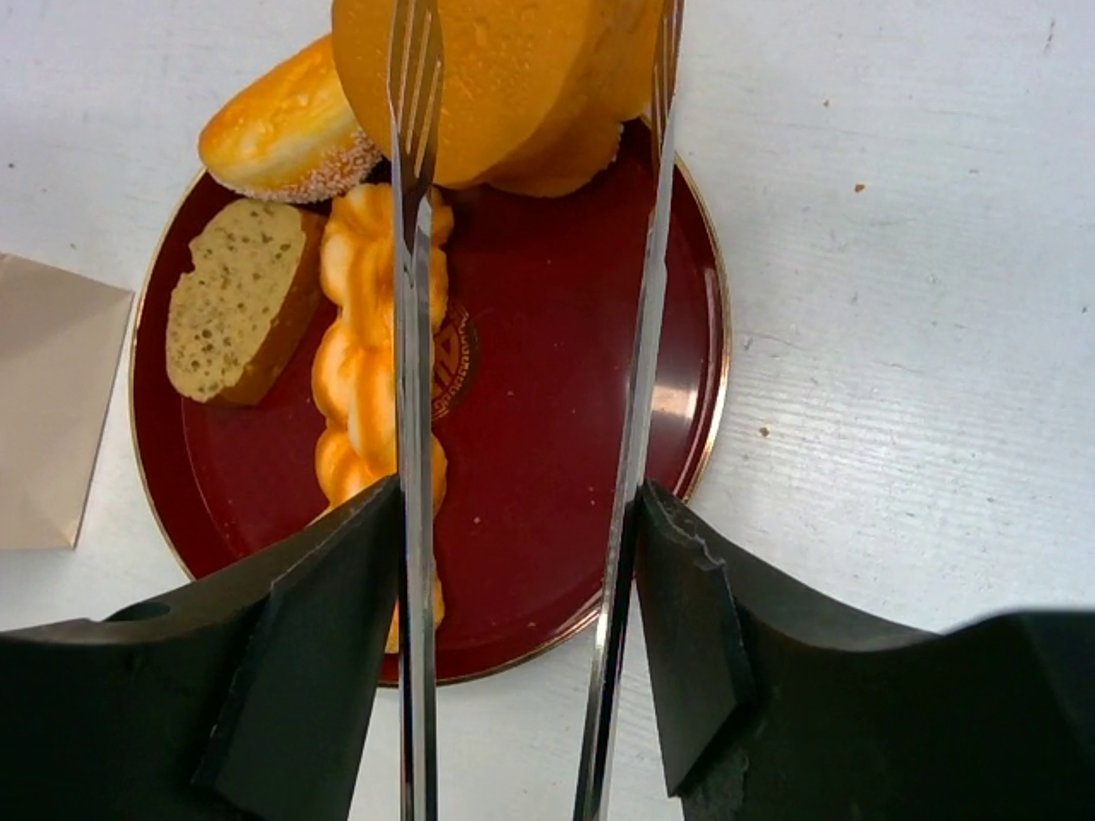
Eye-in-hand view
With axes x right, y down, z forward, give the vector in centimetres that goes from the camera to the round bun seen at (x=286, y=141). (-11.7, -12.5, 29.8)
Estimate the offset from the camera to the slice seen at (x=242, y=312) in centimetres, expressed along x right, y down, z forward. (-15.2, -5.4, 33.2)
